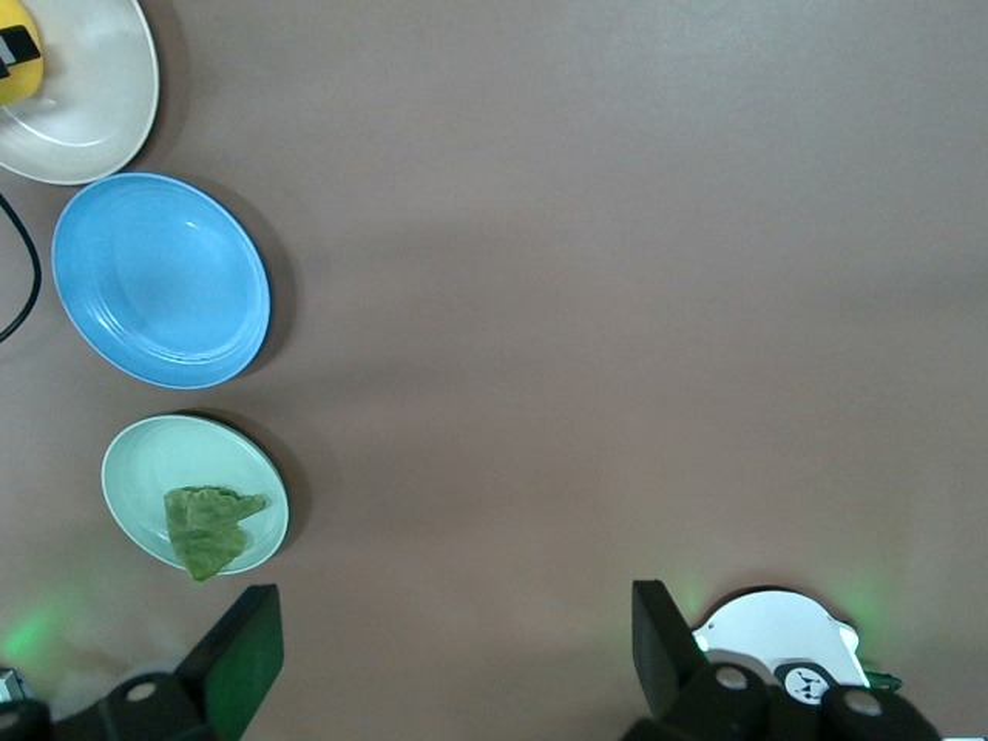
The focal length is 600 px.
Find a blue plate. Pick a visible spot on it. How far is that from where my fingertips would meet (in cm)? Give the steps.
Where the fingertips would meet: at (458, 590), depth ≈ 16.4 cm
Blue plate: at (159, 270), depth ≈ 54.2 cm
Forward = object depth - fingertip depth = 54.2 - 16.4 = 37.8 cm
Right of the fingertips ≈ -29.8 cm
Down from the fingertips ≈ -15.3 cm
Straight-line distance = √(forward² + right² + down²) = √(37.8² + (-29.8)² + (-15.3)²) = 50.5 cm
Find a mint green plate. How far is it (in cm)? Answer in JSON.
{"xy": [162, 454], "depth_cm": 62.1}
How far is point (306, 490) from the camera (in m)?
0.633
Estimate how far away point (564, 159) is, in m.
0.485
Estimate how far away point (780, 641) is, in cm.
59.7
